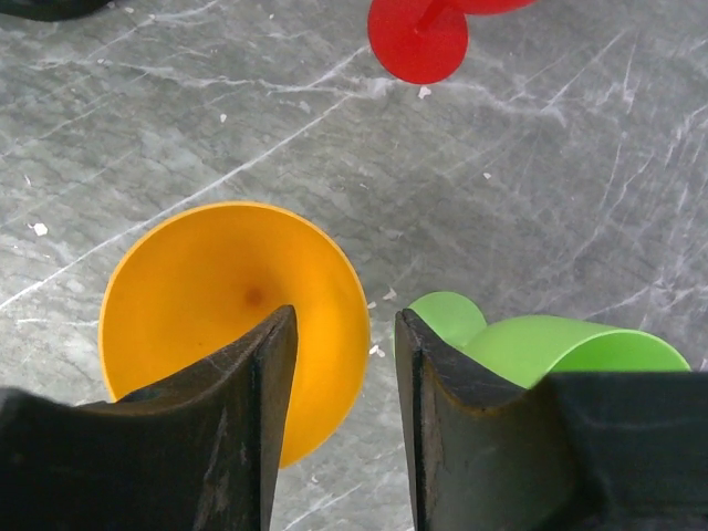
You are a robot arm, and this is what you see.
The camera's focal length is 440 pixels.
**Not the pixel distance, the real one: how far is the spot at <174, 183> from the spot at <158, 319> in centimeters? Roughly is fine.**
16 centimetres

**Not the pixel distance, the real one: how far is the spot at <437, 356> from the spot at <177, 322> in centimeters? Roughly is fine.**
11 centimetres

**Not the pixel distance, the real one: how far is the spot at <170, 149> from the spot at <69, 45> in centimeters? Roughly is fine.**
8 centimetres

**At what distance from the camera does the spot at <170, 149> appear in centimeters? Roughly is fine.**
28 centimetres

**Check if the spot at <158, 319> is closer to camera than the spot at <174, 183>.**
Yes

**Tell me the distance from the camera to the spot at <69, 45>. (in centimeters) Roughly is fine.**
26 centimetres

